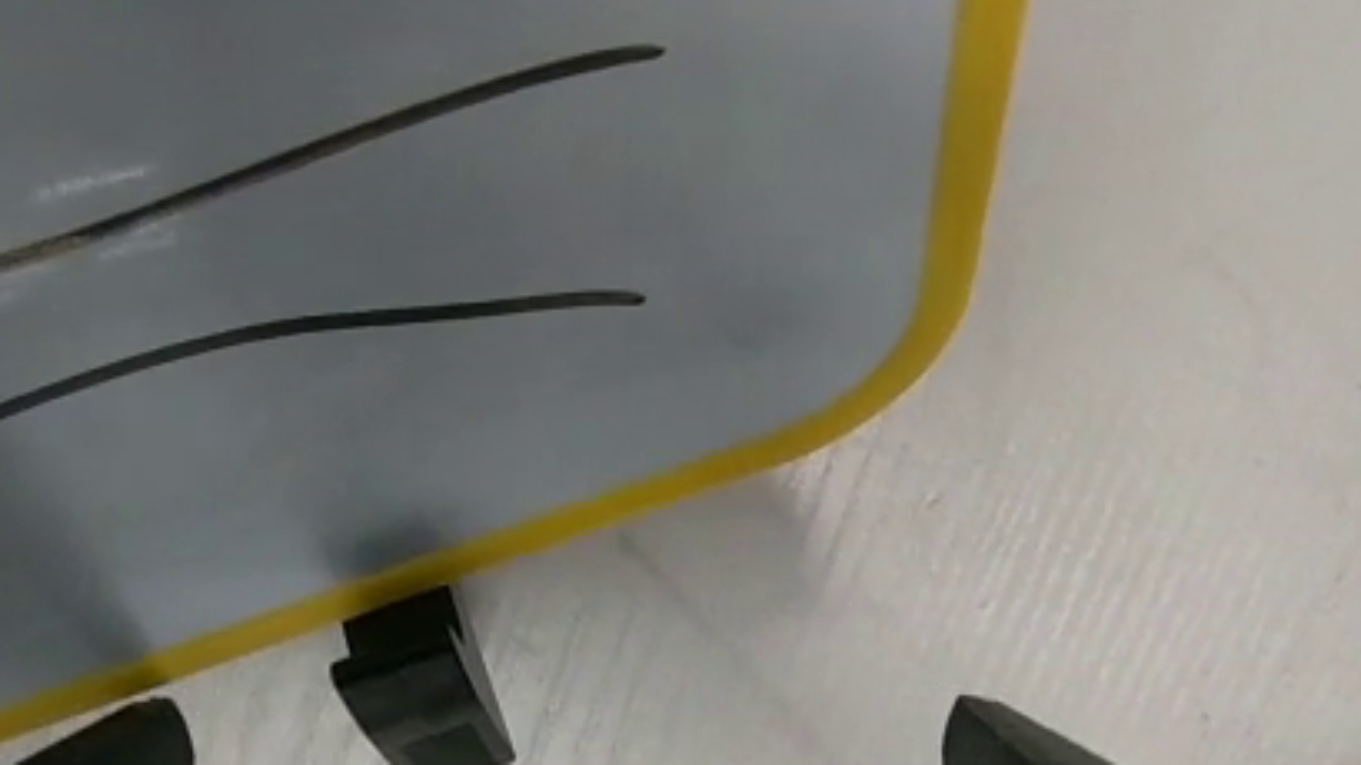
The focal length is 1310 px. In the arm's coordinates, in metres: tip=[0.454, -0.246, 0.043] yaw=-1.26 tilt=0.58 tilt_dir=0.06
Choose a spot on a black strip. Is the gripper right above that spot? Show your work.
Black strip: at (580, 64)
Going straight down, the gripper lands at: (529, 626)
Offset right in the image: about 0.006 m
Offset up in the image: about 0.072 m
Image right, in the arm's axes = (cos(yaw), sin(yaw)) = (cos(-1.26), sin(-1.26)) = (0.306, -0.952)
Image up, in the arm's axes = (-sin(yaw), cos(yaw)) = (0.952, 0.306)
Move = offset right * image right + offset up * image up = 0.006 * (0.306, -0.952) + 0.072 * (0.952, 0.306) = (0.070, 0.016) m
Target = tip + move = (0.454, -0.246) + (0.070, 0.016) = (0.524, -0.230) m
Length of the move = sqrt(0.070^2 + 0.016^2) = 0.072 m
Lined up (within 0.02 m)? 0.072 >= 0.02, so no
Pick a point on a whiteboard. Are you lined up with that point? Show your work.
Whiteboard: at (114, 221)
Going straight down, the gripper lands at: (529, 626)
Offset right in the image: about -0.049 m
Offset up in the image: about 0.054 m
Image right, in the arm's axes = (cos(yaw), sin(yaw)) = (cos(-1.26), sin(-1.26)) = (0.306, -0.952)
Image up, in the arm's axes = (-sin(yaw), cos(yaw)) = (0.952, 0.306)
Move = offset right * image right + offset up * image up = -0.049 * (0.306, -0.952) + 0.054 * (0.952, 0.306) = (0.036, 0.063) m
Target = tip + move = (0.454, -0.246) + (0.036, 0.063) = (0.490, -0.183) m
Length of the move = sqrt(0.036^2 + 0.063^2) = 0.073 m
Lined up (within 0.02 m)? 0.073 >= 0.02, so no
